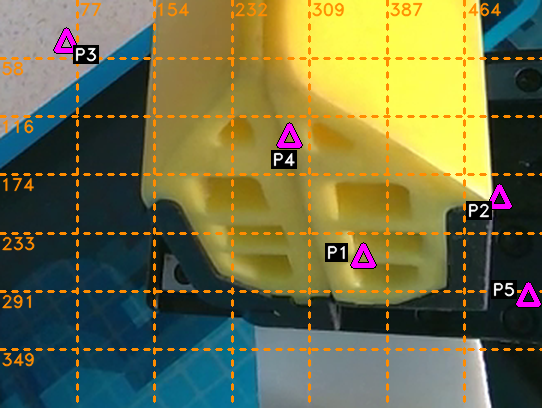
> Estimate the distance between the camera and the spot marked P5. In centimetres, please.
13.1 cm.
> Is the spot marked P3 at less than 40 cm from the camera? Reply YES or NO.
NO.
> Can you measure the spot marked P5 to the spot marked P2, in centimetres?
2.1 cm.
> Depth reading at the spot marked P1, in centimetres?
10.4 cm.
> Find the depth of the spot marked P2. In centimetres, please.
13.9 cm.
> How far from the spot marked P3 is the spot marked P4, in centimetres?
57.6 cm.
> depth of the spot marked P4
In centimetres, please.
7.9 cm.
